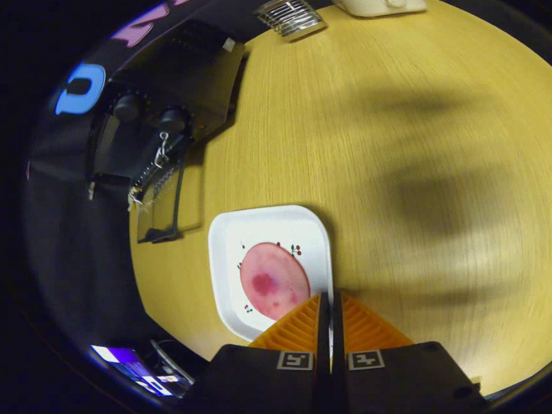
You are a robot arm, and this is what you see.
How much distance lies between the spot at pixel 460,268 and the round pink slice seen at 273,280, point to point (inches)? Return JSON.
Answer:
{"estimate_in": 6.3}
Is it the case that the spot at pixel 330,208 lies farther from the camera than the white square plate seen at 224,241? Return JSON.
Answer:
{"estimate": false}
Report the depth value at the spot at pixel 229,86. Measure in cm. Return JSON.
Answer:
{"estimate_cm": 26.3}
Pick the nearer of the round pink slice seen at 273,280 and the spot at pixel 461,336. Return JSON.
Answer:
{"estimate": "spot at pixel 461,336"}
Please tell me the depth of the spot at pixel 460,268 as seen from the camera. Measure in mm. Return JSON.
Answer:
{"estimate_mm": 95}
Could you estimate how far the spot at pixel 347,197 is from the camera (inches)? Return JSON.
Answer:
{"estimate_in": 6.2}
